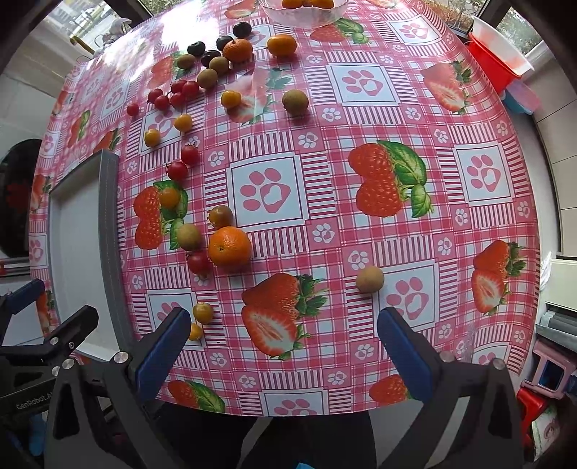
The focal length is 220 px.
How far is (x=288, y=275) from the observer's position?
0.204 metres

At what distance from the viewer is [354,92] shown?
0.640ft

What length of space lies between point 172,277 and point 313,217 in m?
0.163

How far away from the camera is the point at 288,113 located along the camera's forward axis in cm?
20.5

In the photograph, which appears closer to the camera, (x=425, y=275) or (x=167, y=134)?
(x=425, y=275)

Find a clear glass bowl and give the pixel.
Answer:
(303, 18)

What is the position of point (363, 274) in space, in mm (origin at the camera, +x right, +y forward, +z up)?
(69, 182, -24)

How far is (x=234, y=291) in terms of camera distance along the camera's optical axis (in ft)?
0.700

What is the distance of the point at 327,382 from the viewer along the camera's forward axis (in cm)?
19.9

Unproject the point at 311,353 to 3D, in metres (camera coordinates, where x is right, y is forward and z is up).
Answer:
(0.028, 0.202, -0.107)

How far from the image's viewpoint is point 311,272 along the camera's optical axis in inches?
7.99

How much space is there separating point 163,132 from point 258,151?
0.138 metres

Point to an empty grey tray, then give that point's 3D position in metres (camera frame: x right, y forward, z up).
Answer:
(108, 216), at (-0.220, 0.213, 0.038)

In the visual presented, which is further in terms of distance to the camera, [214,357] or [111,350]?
[111,350]

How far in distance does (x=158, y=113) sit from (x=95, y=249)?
212 millimetres

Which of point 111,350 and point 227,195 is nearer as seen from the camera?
point 227,195

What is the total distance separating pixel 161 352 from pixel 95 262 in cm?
28.1

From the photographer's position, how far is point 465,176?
0.177 m

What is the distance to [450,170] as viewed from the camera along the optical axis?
0.181 m
